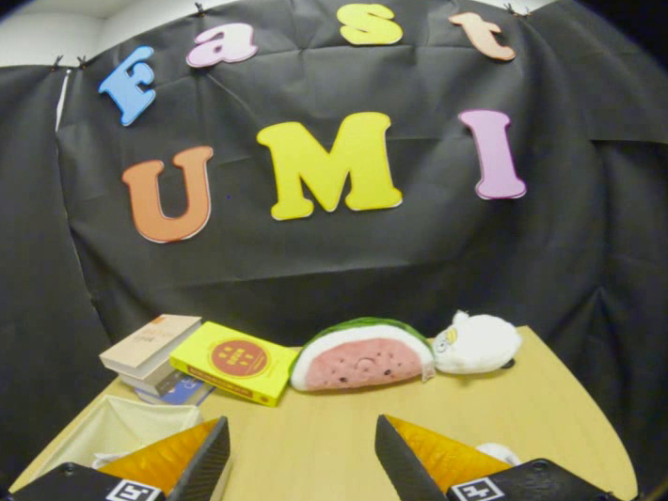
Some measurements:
### To place the small white plush at <477, 344> at the book at <135, 358>, which direction across the image would it travel, left or right?
left

### Left or right: in which direction does the yellow carton at <222, 355> need to move to be horizontally centred, with the camera kept still?
right

### For the yellow carton at <222, 355>, the stationary target, which direction must the watermelon plush at <369, 351> be moved horizontally in the image?
left

